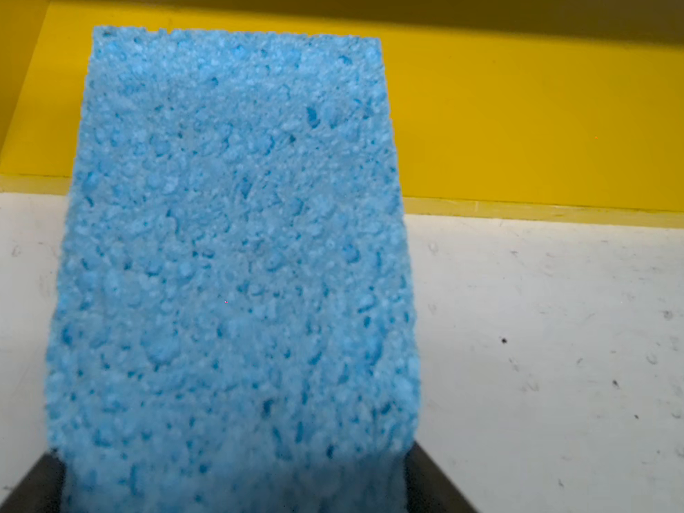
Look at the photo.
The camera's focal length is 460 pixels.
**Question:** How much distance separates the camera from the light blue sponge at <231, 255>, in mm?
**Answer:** Somewhere near 93 mm.

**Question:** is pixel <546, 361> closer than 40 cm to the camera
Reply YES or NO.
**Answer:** YES

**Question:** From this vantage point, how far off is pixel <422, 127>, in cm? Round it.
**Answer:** About 21 cm.

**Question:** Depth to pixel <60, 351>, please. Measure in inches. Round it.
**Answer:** Looks like 3 in.

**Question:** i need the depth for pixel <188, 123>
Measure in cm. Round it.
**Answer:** About 10 cm.

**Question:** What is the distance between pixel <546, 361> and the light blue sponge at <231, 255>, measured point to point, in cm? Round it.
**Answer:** Somewhere around 14 cm.

